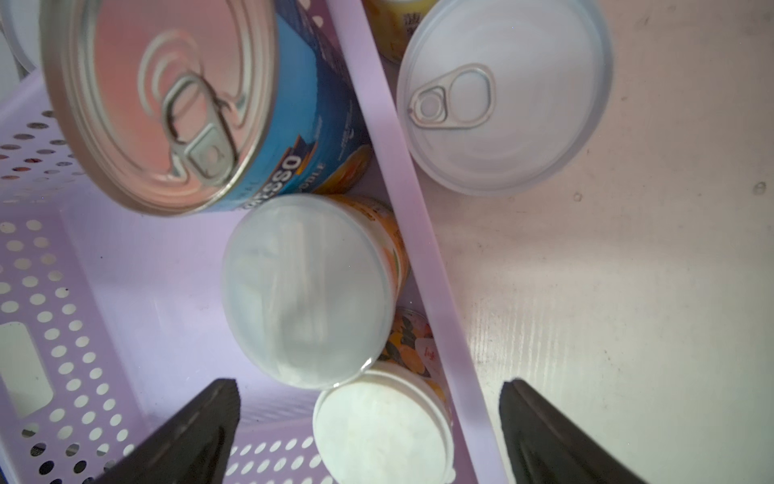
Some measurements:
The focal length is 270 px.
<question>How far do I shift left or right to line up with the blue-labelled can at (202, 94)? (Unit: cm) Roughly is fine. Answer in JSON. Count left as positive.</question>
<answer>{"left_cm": 5}</answer>
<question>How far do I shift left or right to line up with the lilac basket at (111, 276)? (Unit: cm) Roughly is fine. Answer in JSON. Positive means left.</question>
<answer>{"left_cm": 25}</answer>
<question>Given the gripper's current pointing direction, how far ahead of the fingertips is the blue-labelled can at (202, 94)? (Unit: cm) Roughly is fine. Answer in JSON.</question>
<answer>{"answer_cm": 3}</answer>
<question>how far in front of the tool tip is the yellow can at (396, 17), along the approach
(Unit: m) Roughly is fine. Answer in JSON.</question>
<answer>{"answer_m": 0.08}</answer>
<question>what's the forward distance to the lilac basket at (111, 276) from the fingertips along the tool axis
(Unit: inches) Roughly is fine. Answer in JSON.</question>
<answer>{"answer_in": 6}</answer>
